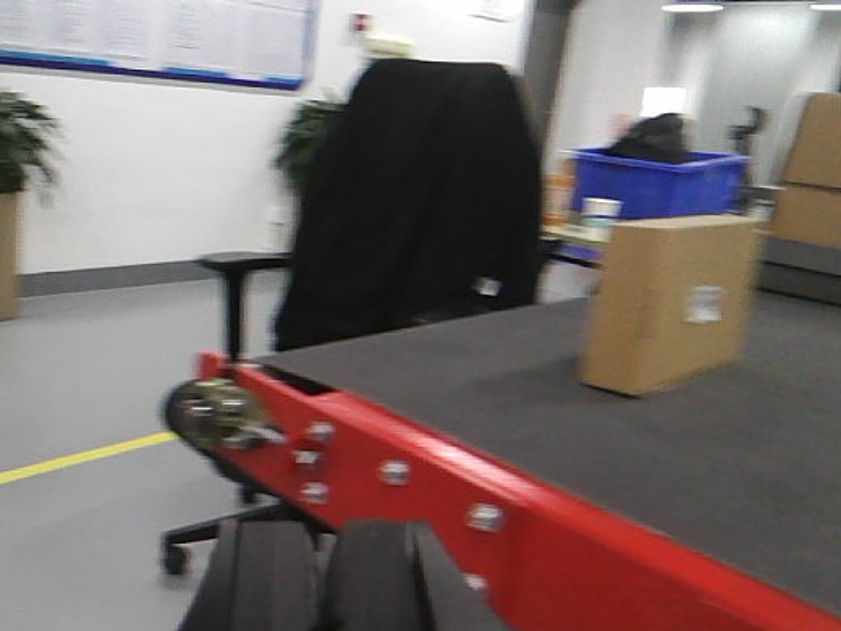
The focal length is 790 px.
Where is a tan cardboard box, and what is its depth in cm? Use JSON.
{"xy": [670, 306], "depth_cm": 77.6}
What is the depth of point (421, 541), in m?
0.107
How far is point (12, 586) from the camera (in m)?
1.695
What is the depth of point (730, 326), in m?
0.892
